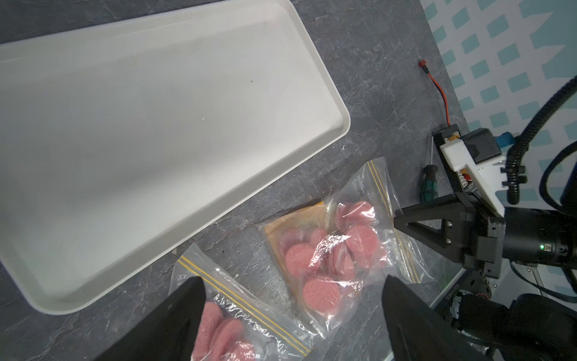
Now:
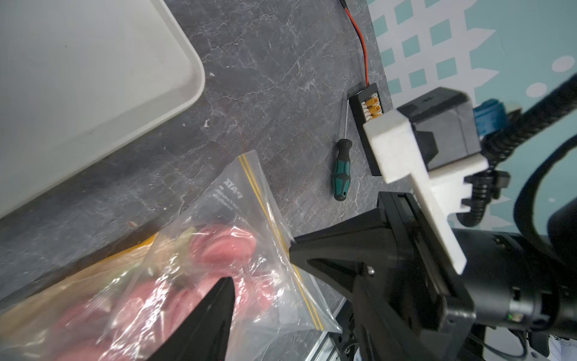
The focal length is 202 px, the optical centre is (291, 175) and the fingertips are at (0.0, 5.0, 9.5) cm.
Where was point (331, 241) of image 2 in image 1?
[423, 210]
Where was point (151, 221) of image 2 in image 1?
[316, 197]
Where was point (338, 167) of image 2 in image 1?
[426, 185]
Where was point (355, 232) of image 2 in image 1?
[439, 206]
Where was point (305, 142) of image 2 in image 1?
[400, 164]
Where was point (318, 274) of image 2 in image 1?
[415, 235]
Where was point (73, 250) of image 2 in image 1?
[288, 203]
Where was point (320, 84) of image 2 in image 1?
[410, 126]
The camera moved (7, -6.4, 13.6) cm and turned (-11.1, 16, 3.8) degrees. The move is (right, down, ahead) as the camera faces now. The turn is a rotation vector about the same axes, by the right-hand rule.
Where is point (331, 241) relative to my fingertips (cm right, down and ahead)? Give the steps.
In image 1: (423, 210)
Lens distortion: small
Without the rotation = (423, 210) rotated by (11.1, -16, -3.8) degrees = (353, 163)
Shift in y = 163 - 241 = -78 px
Pixels from centre = 163 - 175 = -12 px
Depth = (focal length * move down - pixels from centre * move ahead) / shift = (202 * (-6.4) - (-12) * 13.6) / (-78) = (-1292.8 - (-163.2)) / (-78) = -1129.6 / (-78) = 14.5 cm
Right of the camera ~ 2.9 cm
Down from the camera ~ 4.4 cm
Offset = (right, down, depth) - fingertips = (2.9, 4.4, 14.5) - (0.0, 5.0, 9.5) = (2.9, -0.6, 5.0) cm
Would closing now pinch that exact spot? no
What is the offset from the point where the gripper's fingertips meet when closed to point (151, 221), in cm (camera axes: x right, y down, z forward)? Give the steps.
In image 1: (316, 197)
Lens distortion: small
Without the rotation = (316, 197) rotated by (11.1, -16, -3.8) degrees = (259, 158)
Shift in x = 259 - 151 = 108 px
Pixels from centre = 259 - 291 = -32 px
Depth = (focal length * move right - pixels from centre * move ahead) / shift = (202 * 7 - (-32) * 13.6) / 108 = (1414 - (-435.2)) / 108 = 1849.2 / 108 = 17.1 cm
Right of the camera ~ -11.9 cm
Down from the camera ~ 3.7 cm
Offset = (right, down, depth) - fingertips = (-11.9, 3.7, 17.1) - (0.0, 5.0, 9.5) = (-11.9, -1.3, 7.6) cm
Would closing now pinch that exact spot? no
